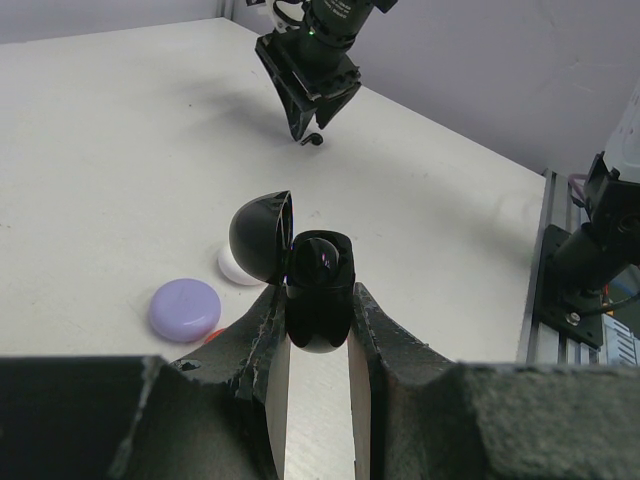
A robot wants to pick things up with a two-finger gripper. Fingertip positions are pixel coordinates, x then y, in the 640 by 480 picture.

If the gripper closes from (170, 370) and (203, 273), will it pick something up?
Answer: Yes

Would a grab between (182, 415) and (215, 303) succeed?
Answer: No

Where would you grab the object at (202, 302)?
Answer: [[133, 315], [234, 315]]

